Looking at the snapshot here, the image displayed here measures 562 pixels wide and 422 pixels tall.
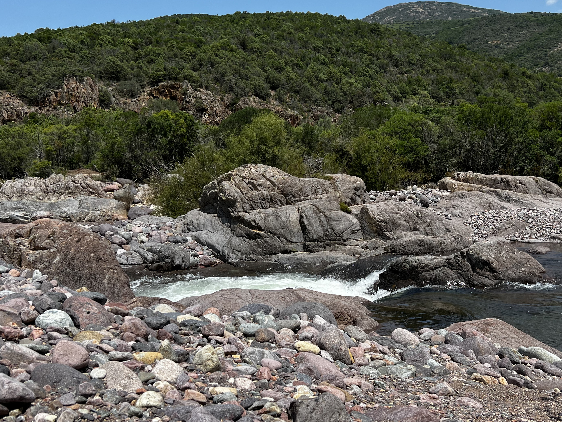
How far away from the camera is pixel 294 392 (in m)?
4.65

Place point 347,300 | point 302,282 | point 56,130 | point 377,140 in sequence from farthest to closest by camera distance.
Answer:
point 56,130, point 377,140, point 302,282, point 347,300

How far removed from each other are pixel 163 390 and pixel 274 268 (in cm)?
1258

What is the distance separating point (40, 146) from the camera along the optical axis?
1342 inches

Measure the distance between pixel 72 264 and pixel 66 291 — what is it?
2734mm

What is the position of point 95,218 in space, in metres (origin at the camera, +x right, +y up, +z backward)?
(-8.24, -0.31, -23.20)

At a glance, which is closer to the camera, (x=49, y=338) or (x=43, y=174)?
(x=49, y=338)

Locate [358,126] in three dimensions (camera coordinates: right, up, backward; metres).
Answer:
(6.13, 6.64, -38.66)

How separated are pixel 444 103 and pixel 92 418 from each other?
54551mm

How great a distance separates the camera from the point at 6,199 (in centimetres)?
2540

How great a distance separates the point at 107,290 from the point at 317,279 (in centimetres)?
677

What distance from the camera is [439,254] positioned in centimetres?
1667

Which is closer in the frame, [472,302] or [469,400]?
[469,400]

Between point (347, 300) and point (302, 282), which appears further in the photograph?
point (302, 282)

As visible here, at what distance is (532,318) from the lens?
34.5 feet

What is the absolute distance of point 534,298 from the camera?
12288 millimetres

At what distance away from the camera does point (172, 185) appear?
2405 cm

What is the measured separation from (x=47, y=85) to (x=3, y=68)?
16.4ft

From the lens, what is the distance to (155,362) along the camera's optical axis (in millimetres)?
5038

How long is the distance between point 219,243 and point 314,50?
166ft

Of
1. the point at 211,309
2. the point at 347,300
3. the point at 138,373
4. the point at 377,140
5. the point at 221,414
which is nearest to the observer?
the point at 221,414

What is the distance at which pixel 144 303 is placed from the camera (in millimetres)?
8771

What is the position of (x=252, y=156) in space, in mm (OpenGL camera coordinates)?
(-1359, 2689, -24857)
